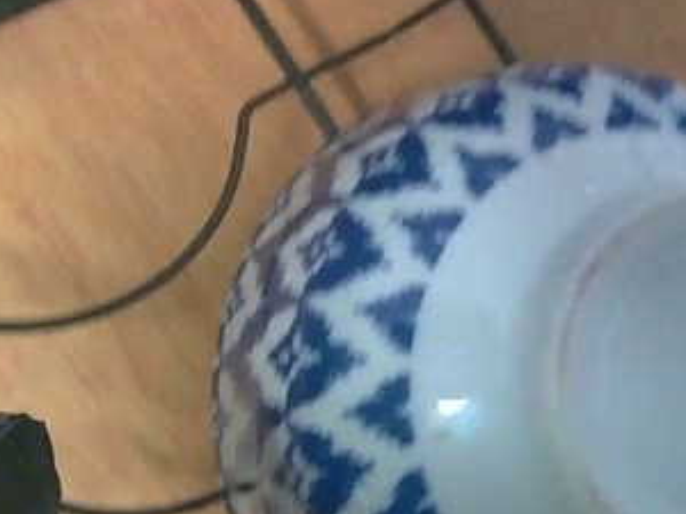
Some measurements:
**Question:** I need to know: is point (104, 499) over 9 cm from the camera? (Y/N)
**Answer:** Y

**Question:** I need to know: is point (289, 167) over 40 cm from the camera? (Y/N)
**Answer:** N

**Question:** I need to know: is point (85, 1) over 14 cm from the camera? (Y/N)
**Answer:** Y

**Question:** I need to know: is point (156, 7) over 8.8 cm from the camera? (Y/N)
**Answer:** Y

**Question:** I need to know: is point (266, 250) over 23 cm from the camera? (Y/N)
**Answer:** N

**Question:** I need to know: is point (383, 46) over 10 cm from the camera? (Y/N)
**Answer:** Y

